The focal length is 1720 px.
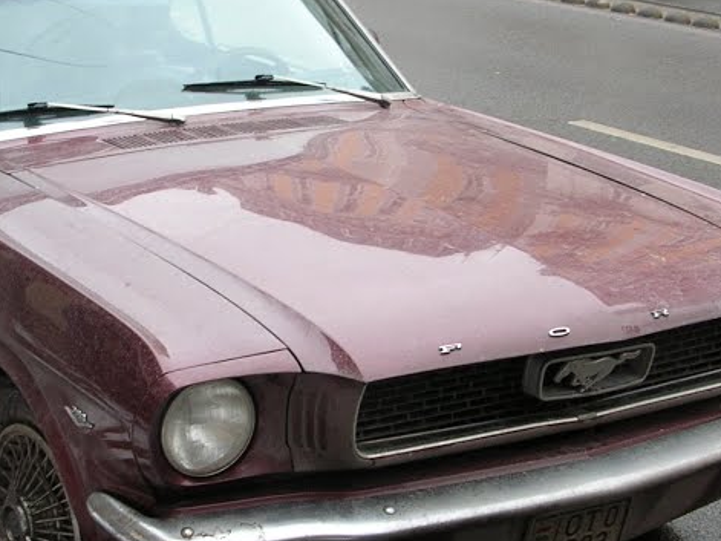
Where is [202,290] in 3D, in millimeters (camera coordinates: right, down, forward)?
(-324, 41, 3527)

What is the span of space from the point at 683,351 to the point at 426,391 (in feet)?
2.33

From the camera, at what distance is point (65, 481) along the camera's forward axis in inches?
140

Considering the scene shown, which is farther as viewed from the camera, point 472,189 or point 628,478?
point 472,189

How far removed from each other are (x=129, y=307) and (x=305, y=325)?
1.19 feet

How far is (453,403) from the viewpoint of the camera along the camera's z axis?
3548 millimetres

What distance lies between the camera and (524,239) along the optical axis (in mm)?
3928

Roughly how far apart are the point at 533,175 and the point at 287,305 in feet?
4.20

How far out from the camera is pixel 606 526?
3.72 meters

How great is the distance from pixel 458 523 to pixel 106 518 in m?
0.70

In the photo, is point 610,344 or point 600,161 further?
point 600,161

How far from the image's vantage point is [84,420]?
3.45 meters

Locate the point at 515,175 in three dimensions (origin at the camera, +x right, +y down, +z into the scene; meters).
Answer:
(0.40, -0.25, 4.53)

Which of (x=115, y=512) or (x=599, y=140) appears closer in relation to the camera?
(x=115, y=512)

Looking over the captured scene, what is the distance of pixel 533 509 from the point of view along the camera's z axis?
11.5 ft

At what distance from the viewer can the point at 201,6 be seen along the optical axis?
16.6 ft

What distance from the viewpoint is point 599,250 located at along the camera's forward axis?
12.9 feet

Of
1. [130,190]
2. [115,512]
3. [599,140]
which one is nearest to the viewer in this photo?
[115,512]

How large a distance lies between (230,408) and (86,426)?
32 centimetres

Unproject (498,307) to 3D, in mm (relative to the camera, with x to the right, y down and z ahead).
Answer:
(281, 76, 3560)

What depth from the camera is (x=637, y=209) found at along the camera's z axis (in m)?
4.32

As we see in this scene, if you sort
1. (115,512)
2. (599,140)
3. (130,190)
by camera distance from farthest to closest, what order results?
(599,140)
(130,190)
(115,512)

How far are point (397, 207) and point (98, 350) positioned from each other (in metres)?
0.99
